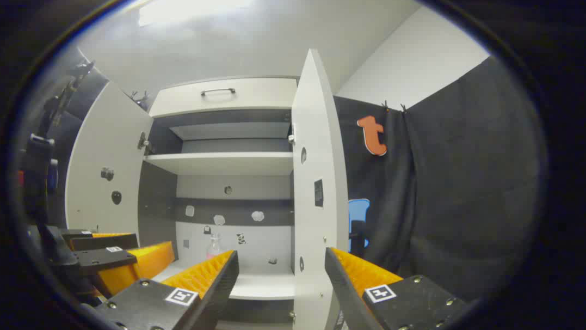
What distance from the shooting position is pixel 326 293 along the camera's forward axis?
6.71 inches

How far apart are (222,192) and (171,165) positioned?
0.250m

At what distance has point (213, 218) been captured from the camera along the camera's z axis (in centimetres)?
62.7

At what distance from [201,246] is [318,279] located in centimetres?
59.5

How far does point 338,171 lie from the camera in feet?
0.654

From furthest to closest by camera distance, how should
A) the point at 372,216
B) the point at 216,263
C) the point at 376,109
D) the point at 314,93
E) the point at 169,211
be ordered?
the point at 376,109, the point at 372,216, the point at 169,211, the point at 314,93, the point at 216,263

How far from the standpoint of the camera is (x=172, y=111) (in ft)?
1.433

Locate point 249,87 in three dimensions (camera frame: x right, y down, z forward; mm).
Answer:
(-138, -296, 516)

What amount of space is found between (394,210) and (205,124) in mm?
1030

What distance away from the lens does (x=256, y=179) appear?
2.292 ft

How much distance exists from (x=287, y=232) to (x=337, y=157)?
1.861 feet

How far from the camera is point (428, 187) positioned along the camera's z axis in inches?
30.94

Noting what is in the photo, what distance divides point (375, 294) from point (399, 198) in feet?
3.216

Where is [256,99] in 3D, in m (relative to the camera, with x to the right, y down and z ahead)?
(-0.110, -0.233, 0.504)

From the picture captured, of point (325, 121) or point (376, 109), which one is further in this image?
point (376, 109)

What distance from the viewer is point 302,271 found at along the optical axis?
30.6cm

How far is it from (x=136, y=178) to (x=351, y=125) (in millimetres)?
1025

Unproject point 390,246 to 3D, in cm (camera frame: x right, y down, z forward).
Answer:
(57.9, 51.0, 78.6)

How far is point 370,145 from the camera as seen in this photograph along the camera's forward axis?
923mm

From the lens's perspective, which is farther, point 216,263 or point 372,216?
point 372,216

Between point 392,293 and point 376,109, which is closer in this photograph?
point 392,293

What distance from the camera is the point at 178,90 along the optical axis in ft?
1.534

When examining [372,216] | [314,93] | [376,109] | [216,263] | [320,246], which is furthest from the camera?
[376,109]
